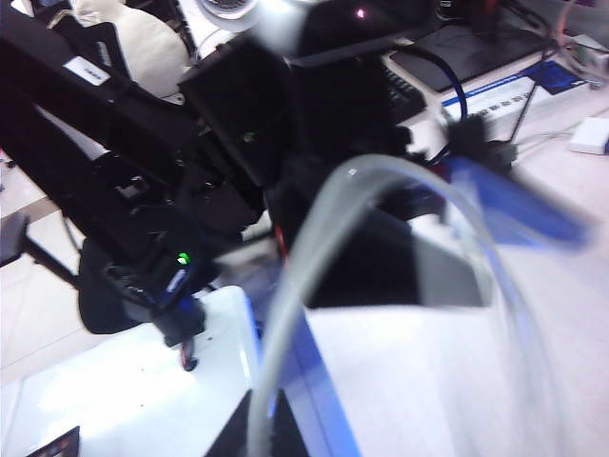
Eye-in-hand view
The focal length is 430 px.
- What's the distance to the surface at [569, 89] from the camera position?
- I'd estimate 62.6 centimeters.
- Let me know the depth of the surface at [54, 158].
- Its depth is about 39.3 centimeters.
- If you stretched a string from the surface at [228, 203] straight to the surface at [451, 146], how long would it be?
- roughly 15.4 centimeters
- Please verify whether the lens is less than 10 centimeters from the surface at [301, 216]. Write 1 for yes and 0 for no.
- 0
